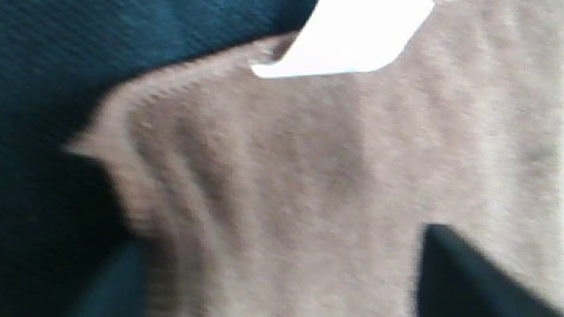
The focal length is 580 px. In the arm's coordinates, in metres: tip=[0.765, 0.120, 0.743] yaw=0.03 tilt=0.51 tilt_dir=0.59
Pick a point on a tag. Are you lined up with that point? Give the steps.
Tag: pixel (348, 24)
Spot straight below the gripper: (264, 254)
Error right in the image ≈ 0.018 m
Error up in the image ≈ 0.050 m
Image right, in the arm's axes = (cos(yaw), sin(yaw)) = (cos(0.03), sin(0.03)) = (1.000, 0.030)
Image up, in the arm's axes = (-sin(yaw), cos(yaw)) = (-0.030, 1.000)
Move = error right × image right + error up × image up = 0.018 × (1.000, 0.030) + 0.050 × (-0.030, 1.000) = (0.016, 0.051) m
Goal = tip + move = (0.765, 0.120) + (0.016, 0.051) = (0.781, 0.171) m
Distance to move = √(0.016² + 0.051²) = 0.053 m
Lined up (within 0.02 m)? 0.053 ≥ 0.02, so no
